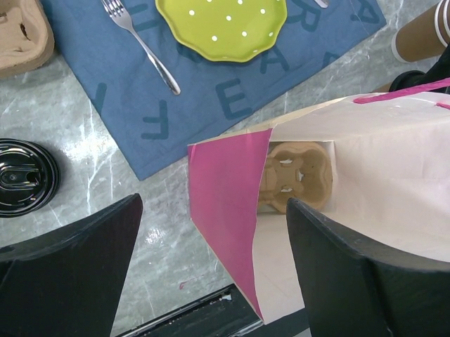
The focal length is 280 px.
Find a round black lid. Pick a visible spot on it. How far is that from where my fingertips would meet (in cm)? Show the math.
Where the fingertips would meet: at (213, 203), depth ≈ 14.9 cm
Round black lid: at (29, 168), depth ≈ 32.0 cm
Ahead = object depth − fingertip depth = 32.0 − 14.9 = 17.1 cm
Right of the fingertips ≈ -22.3 cm
Down from the fingertips ≈ -1.9 cm
Total distance = √(ahead² + right² + down²) = √(17.1² + (-22.3)² + (-1.9)²) = 28.2 cm
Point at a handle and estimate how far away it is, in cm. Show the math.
Location: (166, 75)
Edges: (142, 39), (179, 94)
Apparent size = √((179 − 142)² + (94 − 39)²) = 66 px
Physical size ≈ 8.8 cm
Depth = focal length × physical size ÷ apparent size = 280 × 8.8 ÷ 66 = 37.3 cm
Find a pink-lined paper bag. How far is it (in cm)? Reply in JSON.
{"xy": [388, 149], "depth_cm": 30.7}
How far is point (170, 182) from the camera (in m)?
0.40
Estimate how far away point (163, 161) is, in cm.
38.9
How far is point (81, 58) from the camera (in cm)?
35.6
